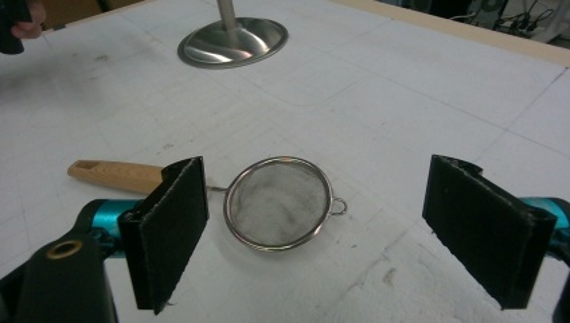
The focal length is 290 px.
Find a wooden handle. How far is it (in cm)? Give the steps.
Location: (135, 178)
Endpoints: (112, 186), (115, 162)
Apparent size = sqrt((115 - 112)^2 + (186 - 162)^2) = 24 px
Real size ≈ 1.8 cm
Depth = focal length * real size / apparent size = 290 * 1.8 / 24 = 21.8 cm
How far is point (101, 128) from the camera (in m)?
0.282
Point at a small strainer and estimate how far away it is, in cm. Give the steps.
Location: (277, 205)
Endpoints: (236, 235), (322, 171)
Apparent size = sqrt((322 - 236)^2 + (235 - 171)^2) = 107 px
Real size ≈ 6.9 cm
Depth = focal length * real size / apparent size = 290 * 6.9 / 107 = 18.7 cm
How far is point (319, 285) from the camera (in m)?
0.158
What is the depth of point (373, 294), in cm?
15.3
